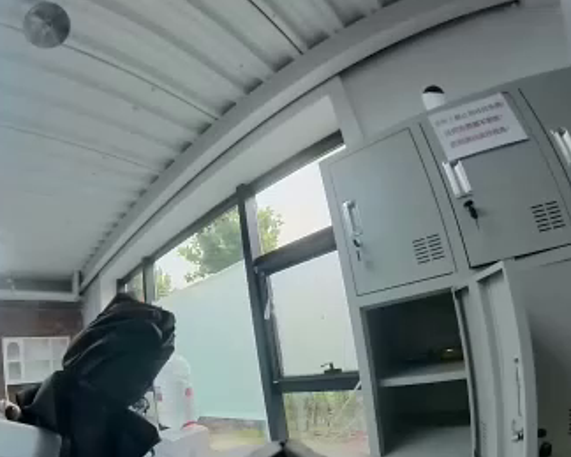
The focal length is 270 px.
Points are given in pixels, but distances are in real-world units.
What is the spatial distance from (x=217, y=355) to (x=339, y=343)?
1.10 metres

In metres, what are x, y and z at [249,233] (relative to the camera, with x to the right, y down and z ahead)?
(-0.260, 0.033, 1.947)

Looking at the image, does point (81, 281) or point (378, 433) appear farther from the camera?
point (81, 281)

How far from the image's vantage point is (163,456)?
1104mm

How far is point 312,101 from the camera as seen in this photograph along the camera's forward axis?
5.197 ft

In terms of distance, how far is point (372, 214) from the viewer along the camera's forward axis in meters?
0.72

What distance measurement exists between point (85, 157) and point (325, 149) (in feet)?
5.90

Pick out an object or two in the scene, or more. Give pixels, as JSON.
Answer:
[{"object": "umbrella", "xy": [103, 387]}]

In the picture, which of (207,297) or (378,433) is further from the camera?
(207,297)

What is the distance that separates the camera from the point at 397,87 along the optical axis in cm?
131.4

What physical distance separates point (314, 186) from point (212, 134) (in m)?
0.81

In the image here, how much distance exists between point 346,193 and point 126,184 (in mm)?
2216

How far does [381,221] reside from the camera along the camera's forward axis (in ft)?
2.31

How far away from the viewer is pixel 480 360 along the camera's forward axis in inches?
17.12

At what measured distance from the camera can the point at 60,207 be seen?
2235 millimetres

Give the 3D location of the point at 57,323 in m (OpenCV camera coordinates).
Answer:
(-3.331, 1.131, 2.983)

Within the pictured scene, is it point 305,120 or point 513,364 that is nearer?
point 513,364

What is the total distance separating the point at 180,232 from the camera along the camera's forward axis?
2.61 m
